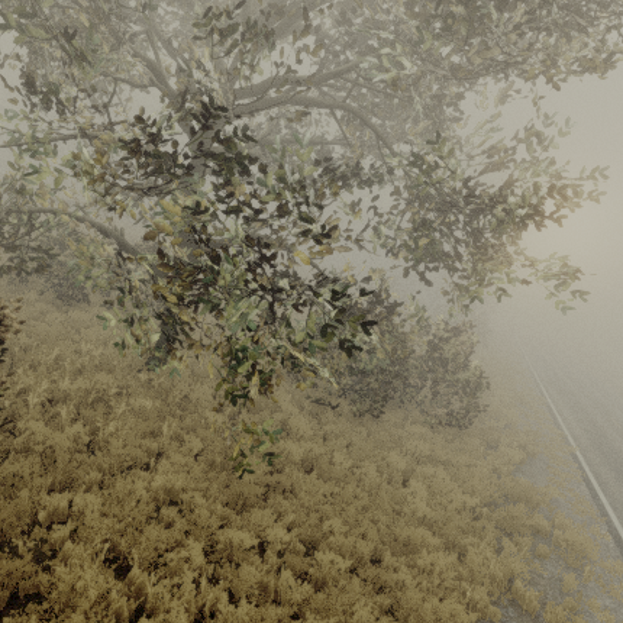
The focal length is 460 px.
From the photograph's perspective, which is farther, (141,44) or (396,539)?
(141,44)

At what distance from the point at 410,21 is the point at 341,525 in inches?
353

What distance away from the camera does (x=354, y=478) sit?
9817mm

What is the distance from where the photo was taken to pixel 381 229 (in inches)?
370

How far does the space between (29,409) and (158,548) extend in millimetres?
3828

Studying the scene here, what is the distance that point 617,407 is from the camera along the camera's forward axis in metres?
32.7

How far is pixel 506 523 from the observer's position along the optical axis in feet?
34.5

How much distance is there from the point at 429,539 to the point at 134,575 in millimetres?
5264

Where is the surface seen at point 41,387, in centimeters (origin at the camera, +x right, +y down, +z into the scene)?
(-537, 153, 892)

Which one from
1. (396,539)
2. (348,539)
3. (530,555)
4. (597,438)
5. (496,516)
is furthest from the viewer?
(597,438)

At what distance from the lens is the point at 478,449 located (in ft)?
48.9

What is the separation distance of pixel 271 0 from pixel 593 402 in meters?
31.2

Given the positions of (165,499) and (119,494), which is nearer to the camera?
(119,494)

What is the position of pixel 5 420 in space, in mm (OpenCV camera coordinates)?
(-5107, 1836, 7434)

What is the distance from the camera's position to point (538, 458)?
1659 centimetres

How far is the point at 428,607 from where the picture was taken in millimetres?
6631

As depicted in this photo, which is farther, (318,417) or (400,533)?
(318,417)

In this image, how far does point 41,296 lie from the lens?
569 inches

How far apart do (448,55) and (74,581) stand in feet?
31.7

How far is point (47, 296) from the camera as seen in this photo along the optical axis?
14368 millimetres

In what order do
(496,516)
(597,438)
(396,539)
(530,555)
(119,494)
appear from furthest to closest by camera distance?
(597,438), (496,516), (530,555), (396,539), (119,494)

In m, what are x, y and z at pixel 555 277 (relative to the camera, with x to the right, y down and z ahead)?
(4.06, -0.54, 7.95)

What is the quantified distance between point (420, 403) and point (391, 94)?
10.1 m
